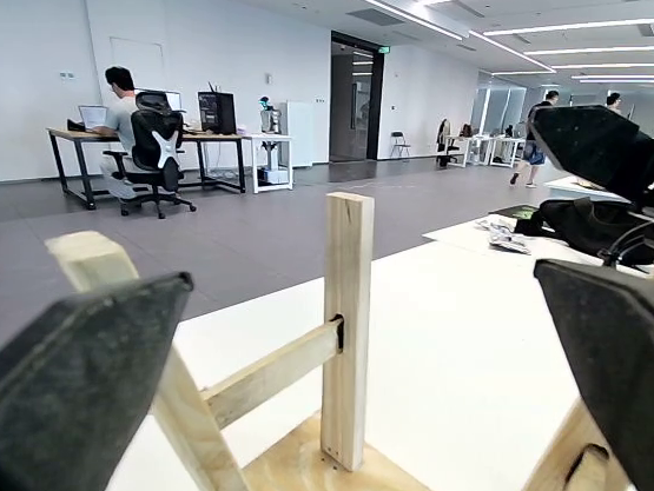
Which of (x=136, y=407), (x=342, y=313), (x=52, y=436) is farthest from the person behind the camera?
(x=342, y=313)

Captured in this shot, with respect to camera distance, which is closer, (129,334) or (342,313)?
(129,334)

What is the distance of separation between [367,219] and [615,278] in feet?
0.481

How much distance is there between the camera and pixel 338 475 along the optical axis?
258 mm

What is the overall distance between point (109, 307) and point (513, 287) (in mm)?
707

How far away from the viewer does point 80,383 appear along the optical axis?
0.058m

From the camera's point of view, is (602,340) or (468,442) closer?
(602,340)

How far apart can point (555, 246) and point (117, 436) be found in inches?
39.60

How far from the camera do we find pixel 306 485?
0.249 meters

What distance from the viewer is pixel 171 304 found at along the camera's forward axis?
3.35 inches

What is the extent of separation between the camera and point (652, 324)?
0.187 ft

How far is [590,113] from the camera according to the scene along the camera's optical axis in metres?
0.171

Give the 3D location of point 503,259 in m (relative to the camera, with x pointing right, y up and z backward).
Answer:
(0.396, -0.032, -0.781)

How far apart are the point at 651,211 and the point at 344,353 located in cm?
19.2

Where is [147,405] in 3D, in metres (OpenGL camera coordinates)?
(-0.038, -0.034, -0.076)

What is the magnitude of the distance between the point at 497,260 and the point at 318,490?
26.17 inches

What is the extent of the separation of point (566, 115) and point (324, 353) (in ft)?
0.602

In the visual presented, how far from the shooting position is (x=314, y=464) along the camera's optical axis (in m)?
0.265

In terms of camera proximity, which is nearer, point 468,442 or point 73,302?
point 73,302

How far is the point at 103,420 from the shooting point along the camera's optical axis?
62 mm

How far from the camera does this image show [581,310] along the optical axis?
0.074 m

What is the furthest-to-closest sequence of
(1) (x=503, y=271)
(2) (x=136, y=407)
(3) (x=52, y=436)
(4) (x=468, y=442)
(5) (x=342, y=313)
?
(1) (x=503, y=271) > (4) (x=468, y=442) > (5) (x=342, y=313) > (2) (x=136, y=407) > (3) (x=52, y=436)

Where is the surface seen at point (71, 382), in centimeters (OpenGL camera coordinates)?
(-3.9, -2.1, -5.6)
